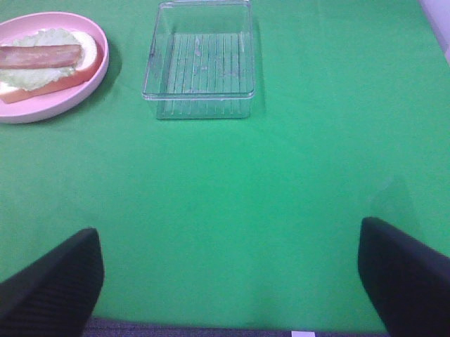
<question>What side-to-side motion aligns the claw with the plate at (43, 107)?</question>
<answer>Roughly 0.227 m left for the plate at (43, 107).</answer>
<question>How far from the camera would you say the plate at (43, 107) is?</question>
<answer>I'd estimate 0.457 m.</answer>
